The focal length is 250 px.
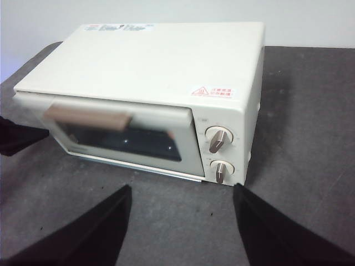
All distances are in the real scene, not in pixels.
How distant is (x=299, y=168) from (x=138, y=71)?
323 mm

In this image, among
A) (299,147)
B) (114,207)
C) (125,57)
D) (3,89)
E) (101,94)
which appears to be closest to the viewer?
(114,207)

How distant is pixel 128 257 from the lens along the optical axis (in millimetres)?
391

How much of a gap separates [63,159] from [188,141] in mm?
333

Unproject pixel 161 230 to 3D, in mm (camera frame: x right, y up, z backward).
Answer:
(-33, -161, -411)

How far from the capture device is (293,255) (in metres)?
0.068

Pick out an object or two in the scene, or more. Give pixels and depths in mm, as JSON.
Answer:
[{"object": "oven", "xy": [156, 66], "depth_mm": 364}]

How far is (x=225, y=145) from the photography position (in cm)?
33.5

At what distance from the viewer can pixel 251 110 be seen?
1.145 feet

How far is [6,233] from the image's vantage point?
453mm

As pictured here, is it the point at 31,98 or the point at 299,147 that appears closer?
the point at 31,98

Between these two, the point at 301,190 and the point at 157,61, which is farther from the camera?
the point at 301,190

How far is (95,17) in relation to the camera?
2.675ft

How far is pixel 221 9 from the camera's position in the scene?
2.227 ft

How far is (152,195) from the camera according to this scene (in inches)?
17.95

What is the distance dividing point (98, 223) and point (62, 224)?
429 mm

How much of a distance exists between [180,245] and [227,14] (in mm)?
591

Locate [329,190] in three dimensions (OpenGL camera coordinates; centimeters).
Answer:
(24.1, -9.5, -41.2)
